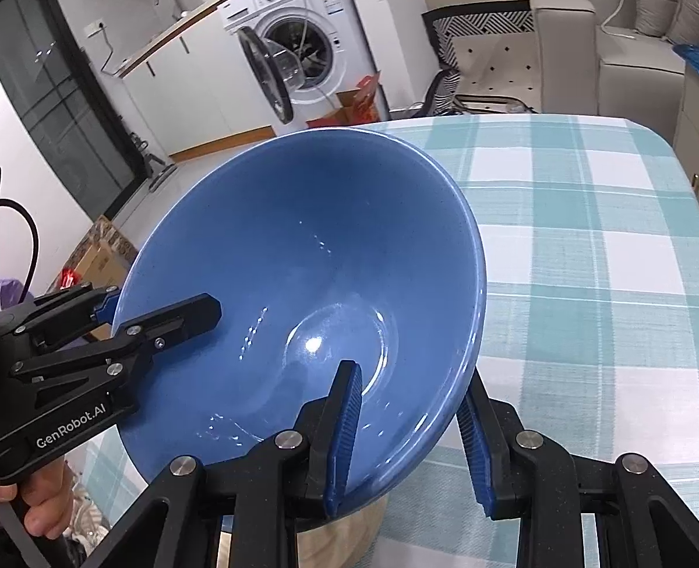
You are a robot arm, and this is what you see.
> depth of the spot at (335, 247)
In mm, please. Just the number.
181
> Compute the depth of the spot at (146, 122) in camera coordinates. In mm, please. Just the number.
2015
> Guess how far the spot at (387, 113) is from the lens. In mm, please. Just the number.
1366
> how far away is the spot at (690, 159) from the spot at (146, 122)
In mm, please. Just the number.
2813
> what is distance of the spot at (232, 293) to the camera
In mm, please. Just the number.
184
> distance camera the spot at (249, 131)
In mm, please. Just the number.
1814
